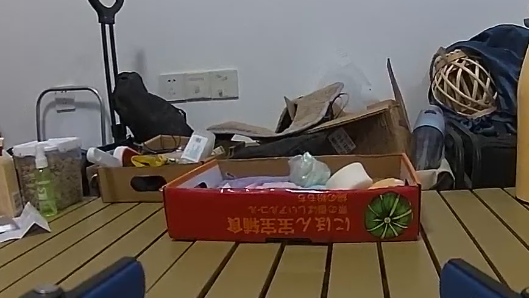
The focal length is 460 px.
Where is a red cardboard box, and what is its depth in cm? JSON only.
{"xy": [199, 214], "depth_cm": 56.9}
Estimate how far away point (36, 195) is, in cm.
72.6
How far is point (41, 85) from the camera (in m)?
1.44
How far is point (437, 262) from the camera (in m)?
0.47
